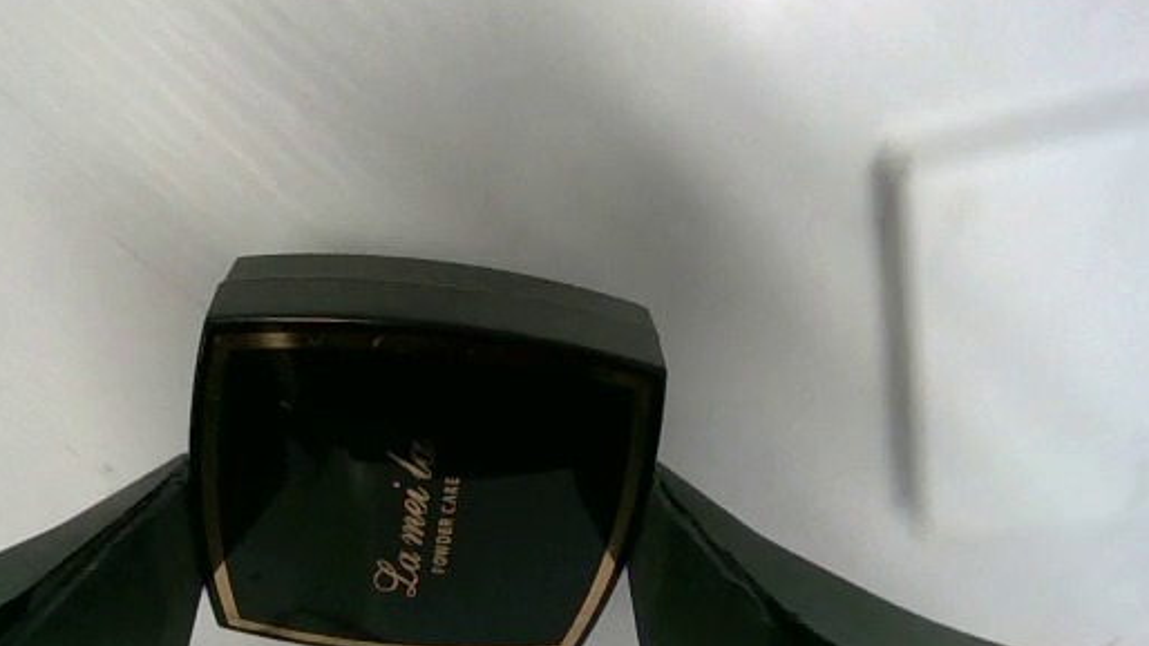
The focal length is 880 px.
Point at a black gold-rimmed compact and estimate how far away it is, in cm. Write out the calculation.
Pixel: (428, 437)
Edge pixels: (194, 434), (647, 484)
Size in pixels = sqrt((647 - 194)^2 + (484 - 434)^2) = 456 px
Physical size ≈ 6.5 cm
Depth = focal length * physical size / size in pixels = 880 * 6.5 / 456 = 12.5 cm
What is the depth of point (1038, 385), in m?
0.16
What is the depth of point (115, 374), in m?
0.19
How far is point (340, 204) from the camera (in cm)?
16.4
